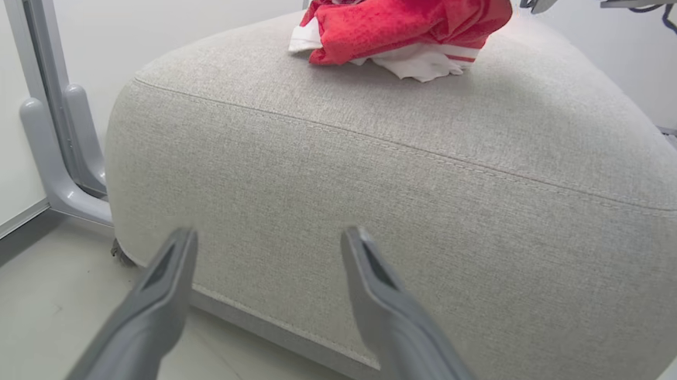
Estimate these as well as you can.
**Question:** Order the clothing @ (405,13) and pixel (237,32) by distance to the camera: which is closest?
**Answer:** The clothing @ (405,13) is the nearer one.

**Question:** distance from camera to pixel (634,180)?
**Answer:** 28.6 cm from the camera.

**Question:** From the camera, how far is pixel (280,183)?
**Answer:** Roughly 31.6 cm from the viewpoint.

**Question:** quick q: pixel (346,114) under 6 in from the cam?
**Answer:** no

